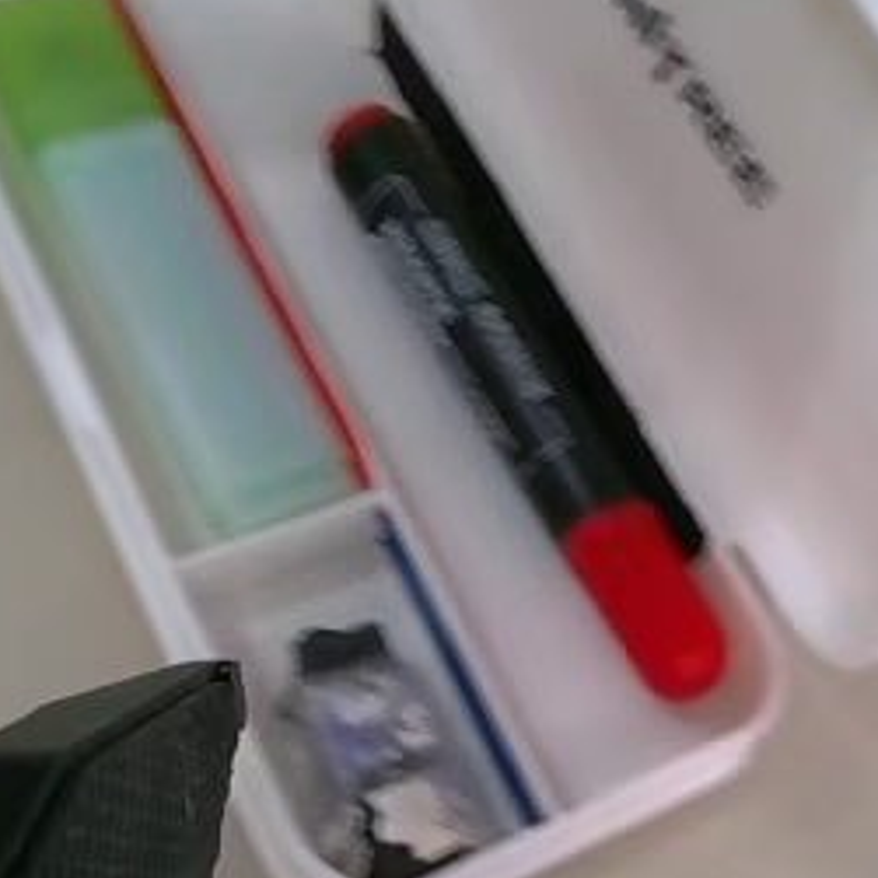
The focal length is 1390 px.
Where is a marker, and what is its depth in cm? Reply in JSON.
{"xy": [606, 529], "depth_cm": 24.1}
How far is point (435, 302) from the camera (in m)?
0.259
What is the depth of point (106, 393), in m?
0.246
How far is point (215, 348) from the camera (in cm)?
25.6
